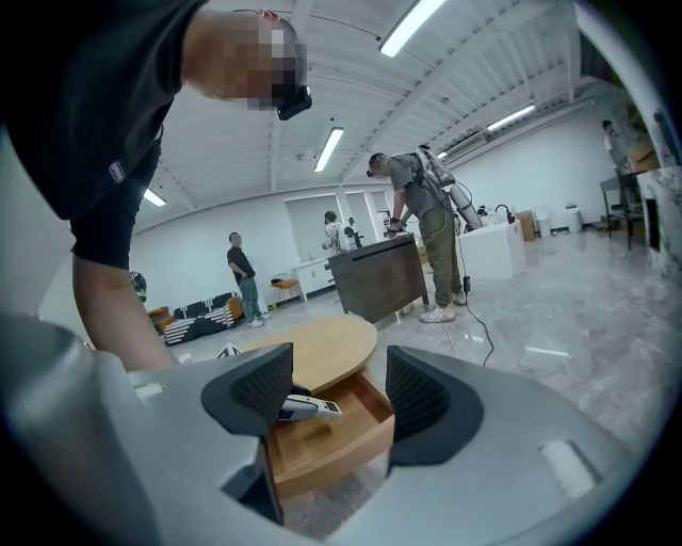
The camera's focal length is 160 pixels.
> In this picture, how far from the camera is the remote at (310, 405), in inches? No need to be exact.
9
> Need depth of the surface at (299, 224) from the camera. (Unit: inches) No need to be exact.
155
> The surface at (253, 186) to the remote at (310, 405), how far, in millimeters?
4163
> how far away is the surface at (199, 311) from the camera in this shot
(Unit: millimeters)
2811
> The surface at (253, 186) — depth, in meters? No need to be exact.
3.22
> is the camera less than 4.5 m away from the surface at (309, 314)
Yes
